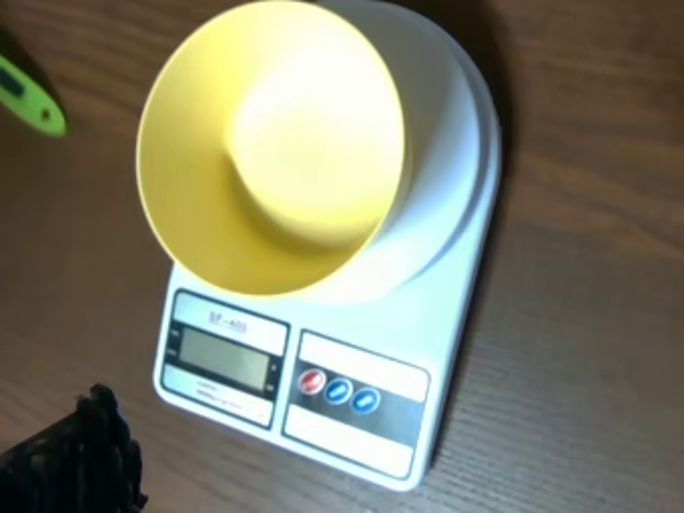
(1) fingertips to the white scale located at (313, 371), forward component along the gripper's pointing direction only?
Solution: 0.18 meters.
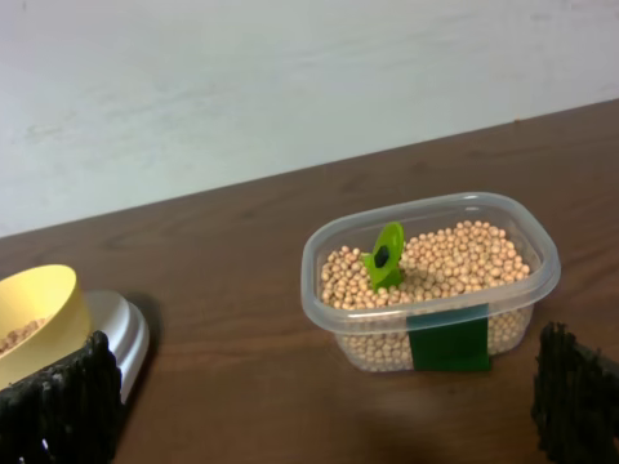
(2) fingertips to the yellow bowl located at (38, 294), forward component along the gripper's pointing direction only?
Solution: 0.23 meters.
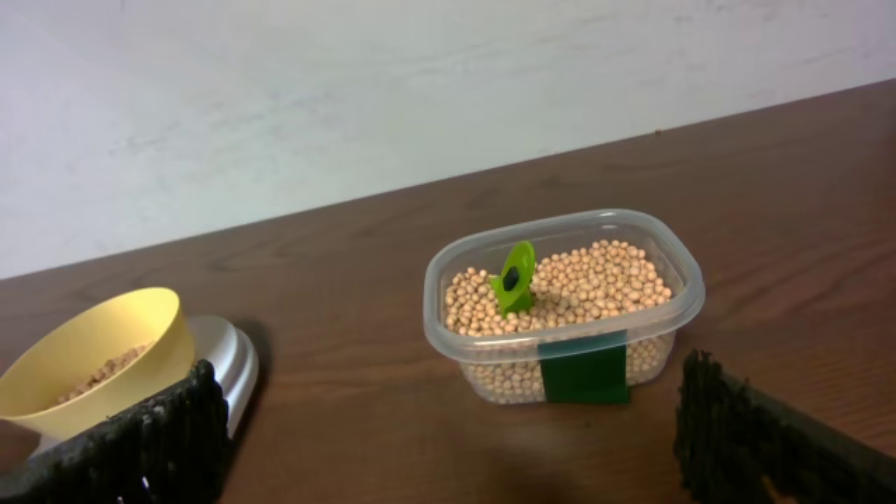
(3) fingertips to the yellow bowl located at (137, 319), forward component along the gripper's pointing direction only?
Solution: 0.23 meters.
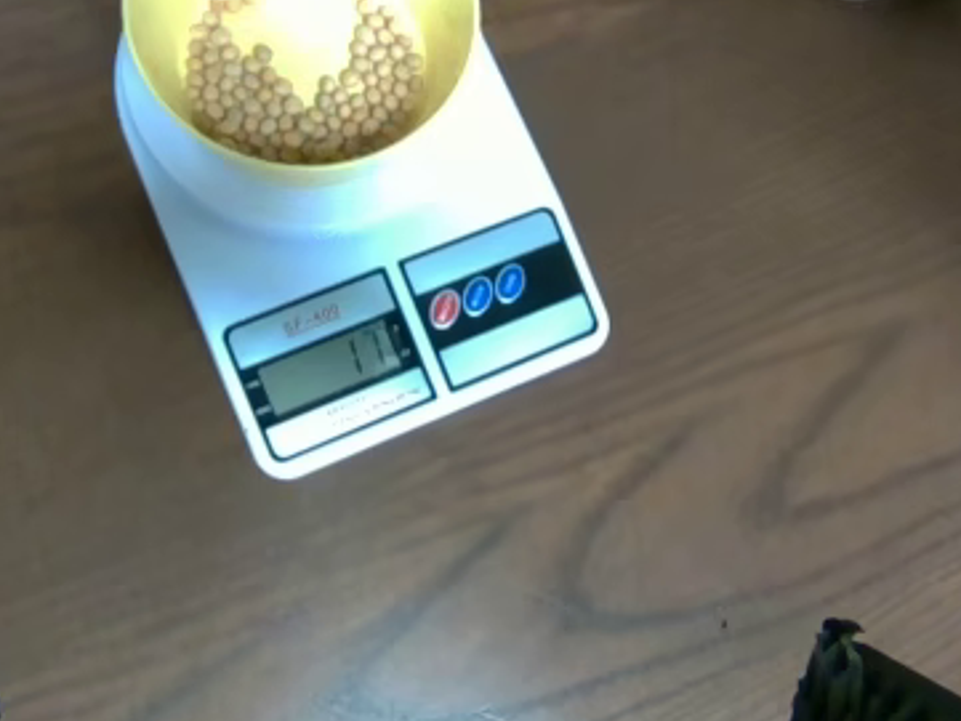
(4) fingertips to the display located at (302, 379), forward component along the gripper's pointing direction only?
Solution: 0.23 meters.
